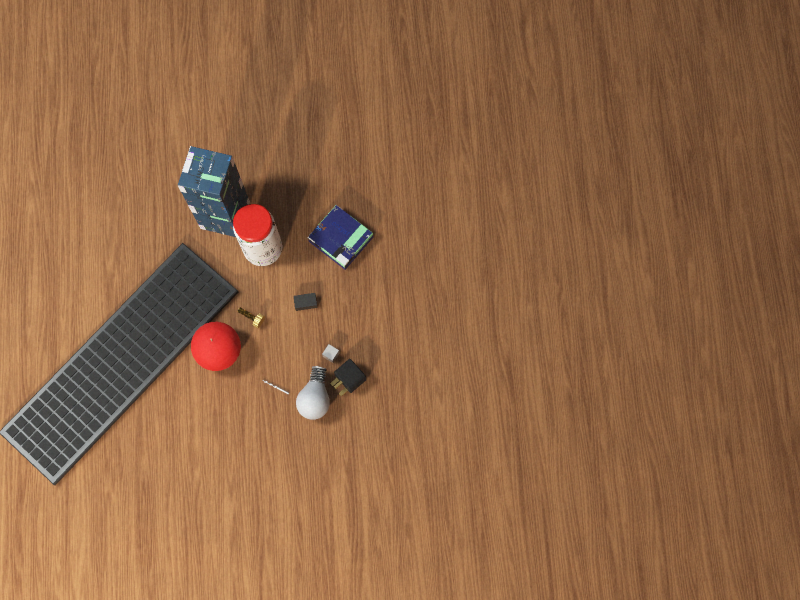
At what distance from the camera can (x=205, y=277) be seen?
2.083 metres

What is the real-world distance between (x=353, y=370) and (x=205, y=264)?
31.7 cm

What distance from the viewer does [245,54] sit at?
221.5cm

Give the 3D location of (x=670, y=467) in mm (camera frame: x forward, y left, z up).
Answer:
(1997, -437, -270)

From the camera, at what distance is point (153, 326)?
81.16 inches

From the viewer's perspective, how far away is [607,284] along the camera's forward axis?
2.083m

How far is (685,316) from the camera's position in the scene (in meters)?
2.065

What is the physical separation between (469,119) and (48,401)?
862 mm

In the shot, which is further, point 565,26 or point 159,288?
point 565,26

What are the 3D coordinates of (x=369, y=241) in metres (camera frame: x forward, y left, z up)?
(2.109, 0.052, 0.100)

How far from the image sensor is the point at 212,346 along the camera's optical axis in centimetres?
199.1

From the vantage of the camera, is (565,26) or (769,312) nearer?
(769,312)

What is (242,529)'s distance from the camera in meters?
1.983

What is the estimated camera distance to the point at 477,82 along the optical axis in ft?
7.188

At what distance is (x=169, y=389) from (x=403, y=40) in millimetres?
745

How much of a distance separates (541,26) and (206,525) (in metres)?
1.049

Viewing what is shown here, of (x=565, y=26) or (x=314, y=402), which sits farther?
(x=565, y=26)
